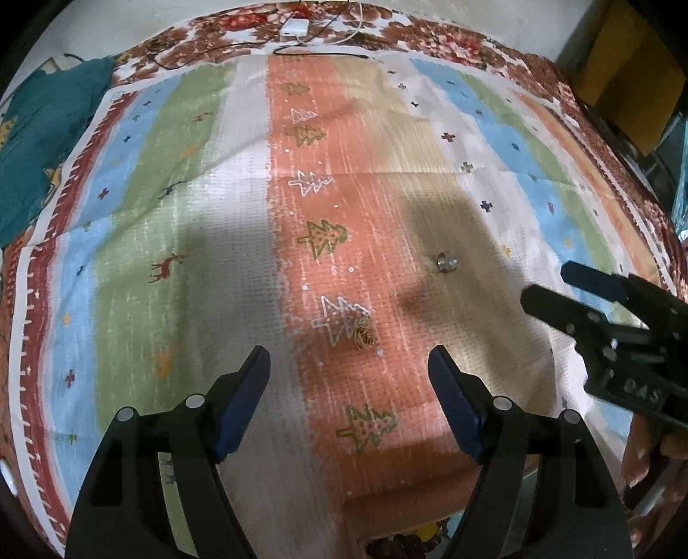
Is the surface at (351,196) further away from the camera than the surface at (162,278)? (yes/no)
yes
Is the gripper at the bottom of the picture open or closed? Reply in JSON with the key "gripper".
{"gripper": "open"}
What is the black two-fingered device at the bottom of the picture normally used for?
Grasping and picking up objects
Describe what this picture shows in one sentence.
A black gripper is held over a colourful striped cloth printed with trees and other small motifs, with another black gripper-like device held by a hand at the right.
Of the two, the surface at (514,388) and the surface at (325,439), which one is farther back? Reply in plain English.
The farther one is the surface at (514,388).
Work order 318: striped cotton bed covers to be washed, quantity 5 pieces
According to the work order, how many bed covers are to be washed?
The work order lists 5 pieces to be washed.
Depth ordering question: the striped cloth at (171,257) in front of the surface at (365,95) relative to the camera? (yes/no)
yes
